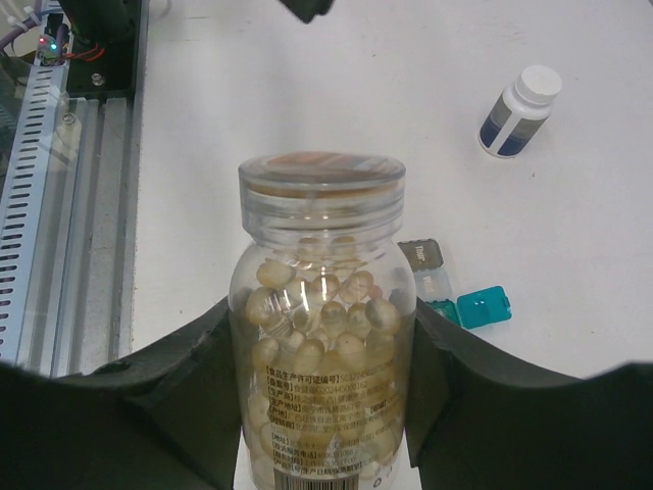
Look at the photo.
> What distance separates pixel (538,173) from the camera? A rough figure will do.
Roughly 0.43 m.
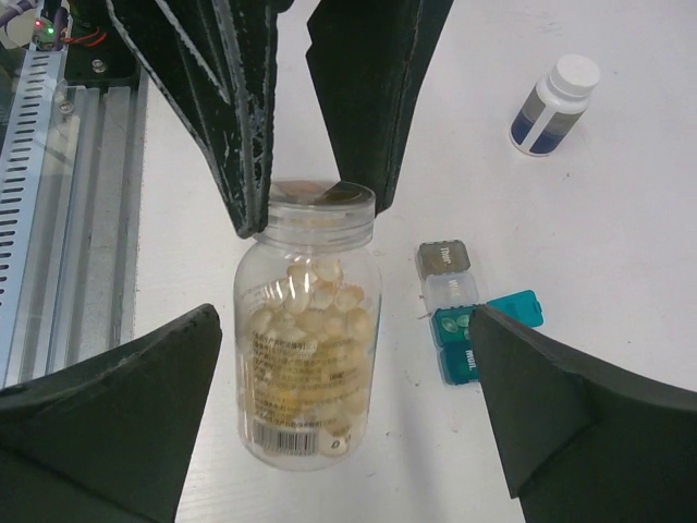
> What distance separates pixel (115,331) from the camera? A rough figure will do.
Roughly 0.33 m.
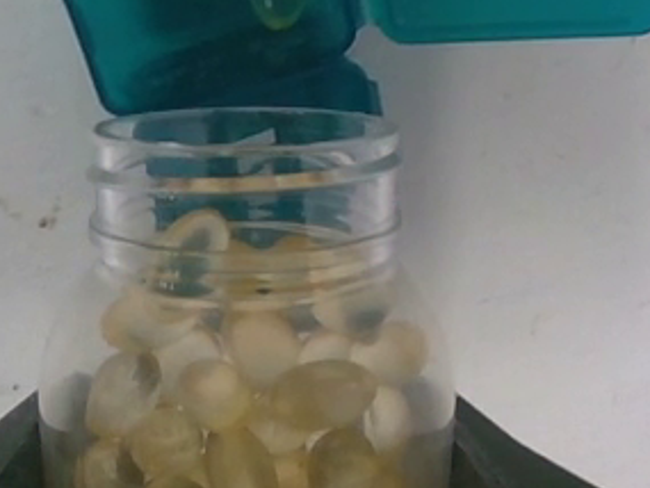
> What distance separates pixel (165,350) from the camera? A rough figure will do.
Roughly 0.10 m.
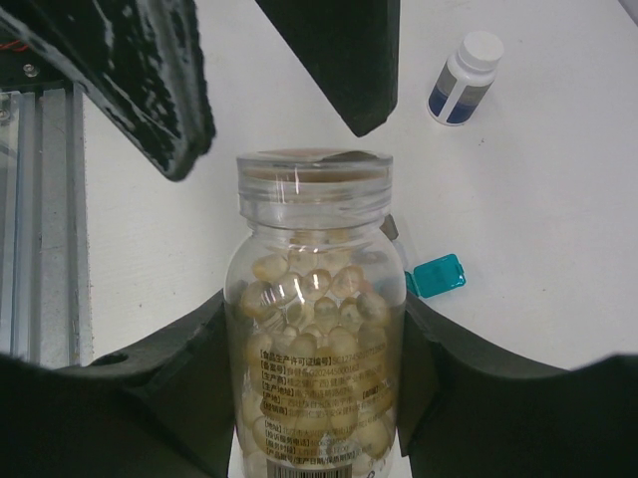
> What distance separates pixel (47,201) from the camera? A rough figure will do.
Roughly 0.36 m.
